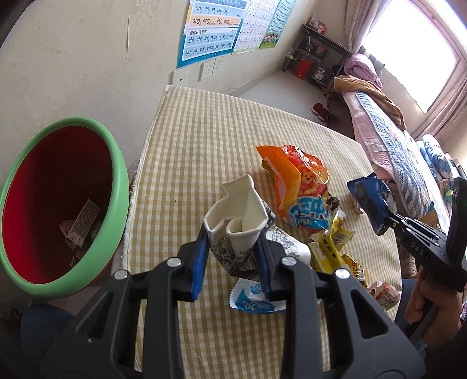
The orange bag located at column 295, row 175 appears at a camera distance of 20.7 cm.
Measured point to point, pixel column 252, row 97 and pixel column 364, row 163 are 109.9 cm apart.
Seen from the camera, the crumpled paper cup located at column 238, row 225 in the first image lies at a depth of 11.1 cm.
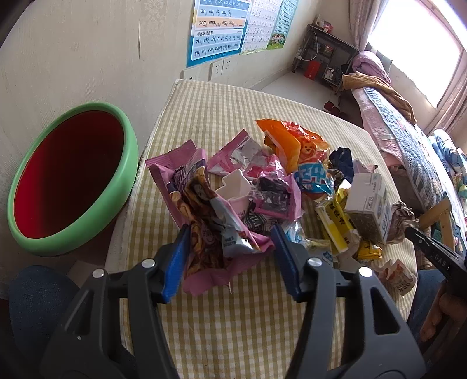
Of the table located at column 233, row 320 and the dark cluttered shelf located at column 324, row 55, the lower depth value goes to the table.
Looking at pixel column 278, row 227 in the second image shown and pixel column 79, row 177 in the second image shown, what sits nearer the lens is pixel column 278, row 227 in the second image shown.
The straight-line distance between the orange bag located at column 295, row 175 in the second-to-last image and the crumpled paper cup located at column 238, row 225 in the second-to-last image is 12.5 cm.
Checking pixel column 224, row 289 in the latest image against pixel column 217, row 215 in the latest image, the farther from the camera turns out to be pixel column 224, row 289 in the latest image.
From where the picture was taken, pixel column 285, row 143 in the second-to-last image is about 31.8 cm away.
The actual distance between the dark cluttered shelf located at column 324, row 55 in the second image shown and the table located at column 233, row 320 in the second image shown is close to 268.8 cm.
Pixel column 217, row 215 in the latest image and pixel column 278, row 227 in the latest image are 3.9 cm apart.
